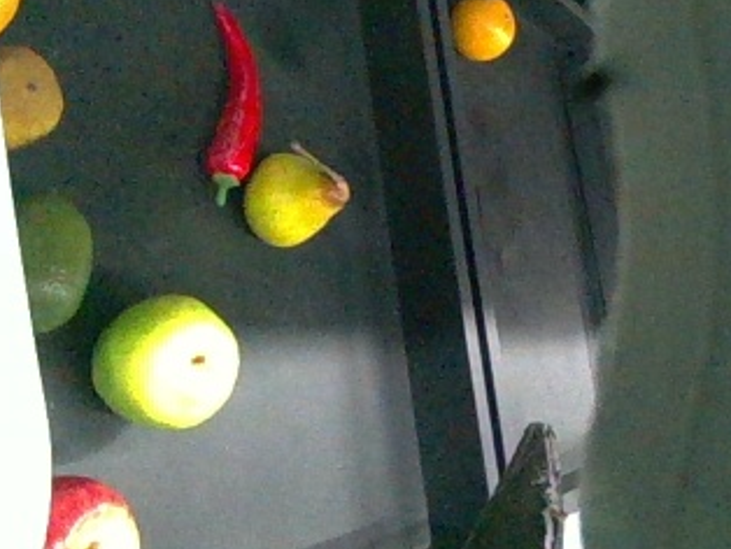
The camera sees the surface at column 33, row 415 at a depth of 8 inches.
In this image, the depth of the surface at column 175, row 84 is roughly 26 inches.
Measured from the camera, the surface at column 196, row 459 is 24 inches away.
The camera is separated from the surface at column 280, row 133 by 30 inches.
